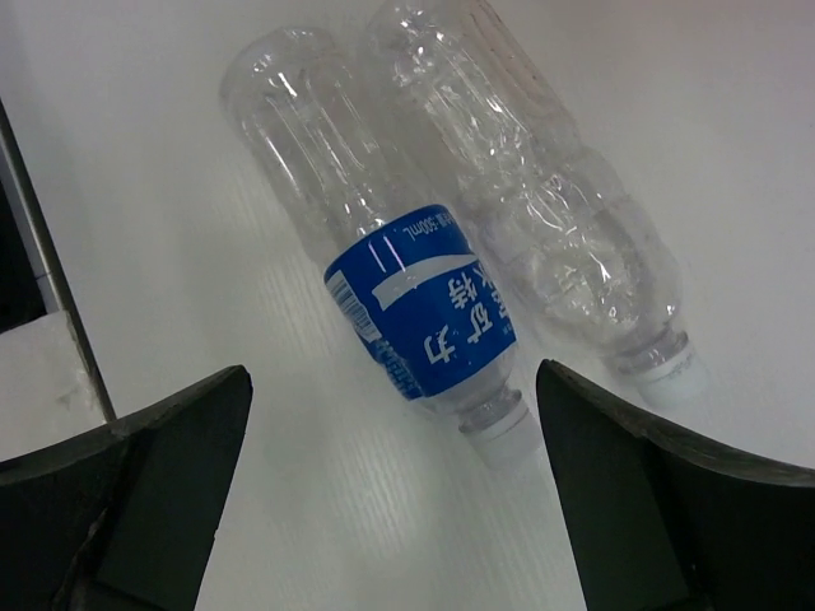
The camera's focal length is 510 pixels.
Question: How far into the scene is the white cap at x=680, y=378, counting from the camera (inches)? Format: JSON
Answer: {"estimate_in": 8.6}

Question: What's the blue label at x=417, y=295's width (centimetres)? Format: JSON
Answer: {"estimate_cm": 5.8}

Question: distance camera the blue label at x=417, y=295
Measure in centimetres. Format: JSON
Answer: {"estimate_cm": 19.3}

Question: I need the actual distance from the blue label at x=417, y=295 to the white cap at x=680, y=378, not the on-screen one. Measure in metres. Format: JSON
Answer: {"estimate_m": 0.123}

